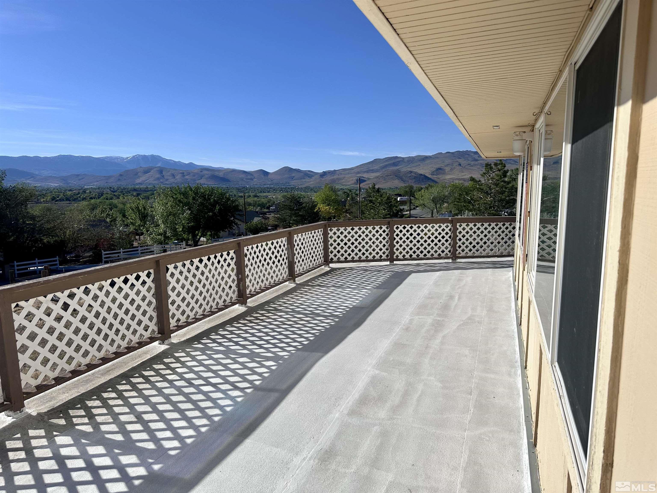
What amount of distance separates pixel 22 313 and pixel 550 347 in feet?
11.0

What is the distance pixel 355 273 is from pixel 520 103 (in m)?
4.44

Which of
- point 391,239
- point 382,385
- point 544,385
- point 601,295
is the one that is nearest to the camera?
point 601,295

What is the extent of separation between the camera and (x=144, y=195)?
76500 mm

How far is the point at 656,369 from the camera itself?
0.62 m

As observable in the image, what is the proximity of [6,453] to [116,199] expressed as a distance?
288 feet

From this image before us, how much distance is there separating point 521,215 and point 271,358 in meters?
4.17

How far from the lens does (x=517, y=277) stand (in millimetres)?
5363

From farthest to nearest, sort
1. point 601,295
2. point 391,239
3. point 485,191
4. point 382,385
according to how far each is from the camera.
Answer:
point 485,191 > point 391,239 > point 382,385 > point 601,295

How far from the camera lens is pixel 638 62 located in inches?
30.1

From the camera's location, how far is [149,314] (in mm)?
3807

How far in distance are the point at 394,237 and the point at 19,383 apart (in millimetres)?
6681

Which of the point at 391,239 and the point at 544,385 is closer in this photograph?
the point at 544,385

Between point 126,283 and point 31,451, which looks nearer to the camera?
point 31,451

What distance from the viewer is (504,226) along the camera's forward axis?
8391 mm

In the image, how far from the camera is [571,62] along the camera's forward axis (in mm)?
1819

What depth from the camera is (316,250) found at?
24.9ft

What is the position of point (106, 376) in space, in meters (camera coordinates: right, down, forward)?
(-1.89, 1.11, 3.27)

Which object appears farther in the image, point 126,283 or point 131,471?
point 126,283

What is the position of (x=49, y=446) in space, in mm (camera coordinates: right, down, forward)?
(-1707, 1221, 2354)

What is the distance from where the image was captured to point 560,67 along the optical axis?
8.04 ft

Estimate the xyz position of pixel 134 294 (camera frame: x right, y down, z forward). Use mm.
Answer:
(-1847, 454, 3658)

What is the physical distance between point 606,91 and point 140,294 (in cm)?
382
